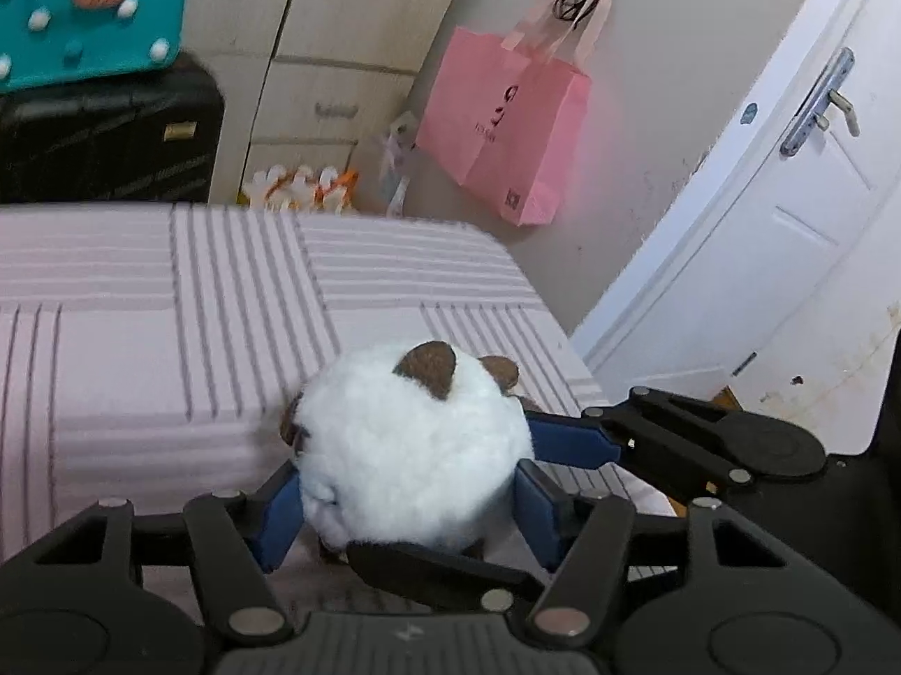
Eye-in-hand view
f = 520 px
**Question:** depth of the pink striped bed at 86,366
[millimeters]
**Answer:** 180 mm

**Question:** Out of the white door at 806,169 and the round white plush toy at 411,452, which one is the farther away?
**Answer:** the white door

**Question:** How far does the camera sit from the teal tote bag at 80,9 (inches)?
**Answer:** 17.7 in

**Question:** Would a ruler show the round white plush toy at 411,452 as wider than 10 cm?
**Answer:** no

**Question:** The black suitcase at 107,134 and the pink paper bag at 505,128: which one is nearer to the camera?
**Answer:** the black suitcase

